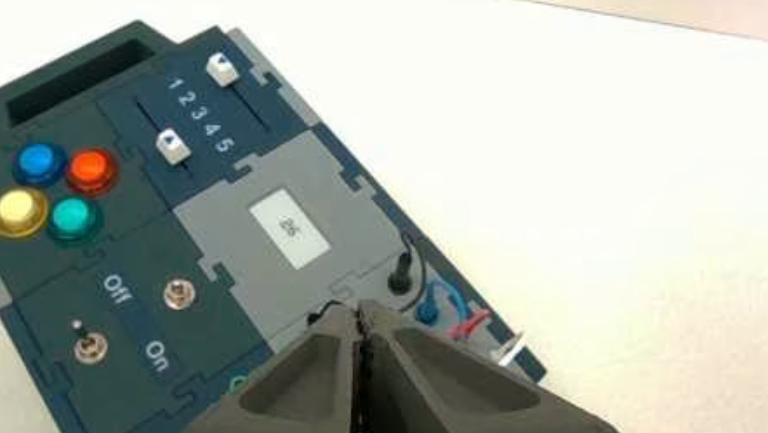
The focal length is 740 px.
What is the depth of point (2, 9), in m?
0.637
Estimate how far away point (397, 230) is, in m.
0.424
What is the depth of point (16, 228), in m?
0.425
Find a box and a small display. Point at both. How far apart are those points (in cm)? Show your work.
Box: at (249, 287), depth ~ 40.8 cm
Small display: at (287, 228), depth ~ 42.6 cm
Gap across the image ~ 3.8 cm
Depth gap = 42.6 - 40.8 = 1.8 cm
Distance = sqrt(gap across the image**2 + depth gap**2) = sqrt(3.8**2 + 1.8**2) = 4.2 cm
